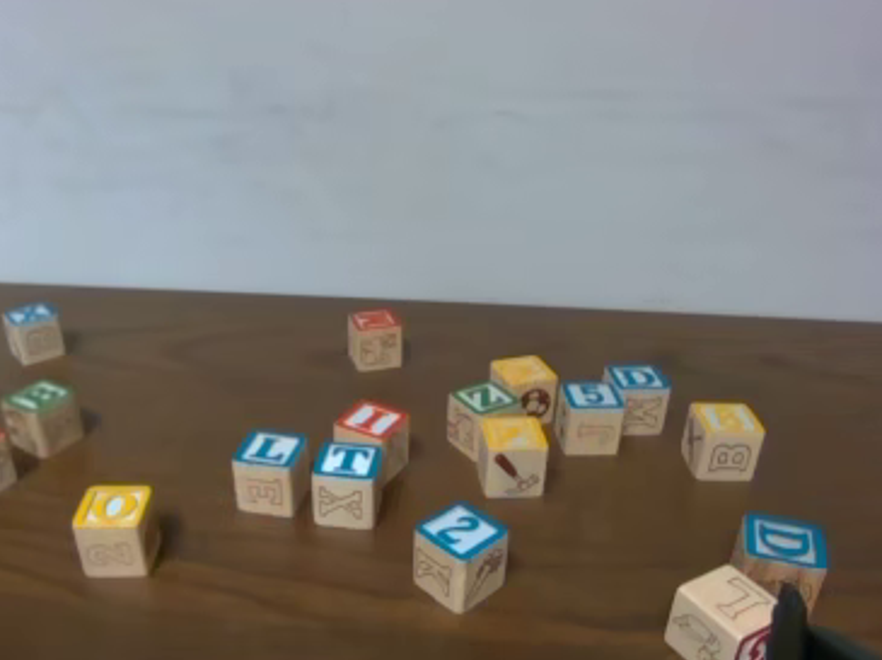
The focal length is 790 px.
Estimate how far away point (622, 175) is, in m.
0.552
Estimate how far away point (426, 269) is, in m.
0.607
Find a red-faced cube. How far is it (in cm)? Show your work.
Pixel: (368, 424)
Opposite edges: (352, 409), (406, 460)
Size in the image = sqrt((406 - 352)^2 + (460 - 409)^2) = 74 px
True size ≈ 4.0 cm
Distance = focal length * true size / size in the image = 790 * 4.0 / 74 = 42.7 cm
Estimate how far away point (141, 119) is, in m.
0.581
